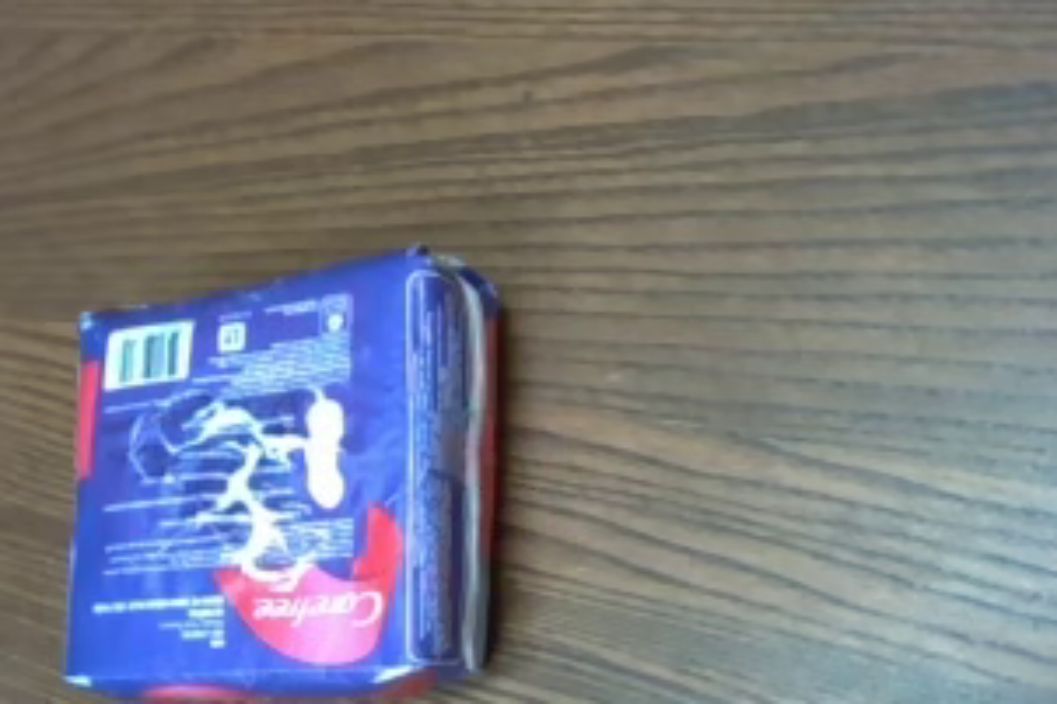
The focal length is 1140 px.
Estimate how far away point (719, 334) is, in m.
0.340
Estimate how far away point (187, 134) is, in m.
0.431
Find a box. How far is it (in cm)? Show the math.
Location: (285, 446)
Opposite edges: (281, 281), (281, 695)
Apparent size = 695 − 281 = 414 px
True size ≈ 11.7 cm
Depth = focal length × true size ÷ apparent size = 1140 × 11.7 ÷ 414 = 32.2 cm
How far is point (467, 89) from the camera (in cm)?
38.8
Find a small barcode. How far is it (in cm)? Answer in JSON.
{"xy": [145, 359], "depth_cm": 34.2}
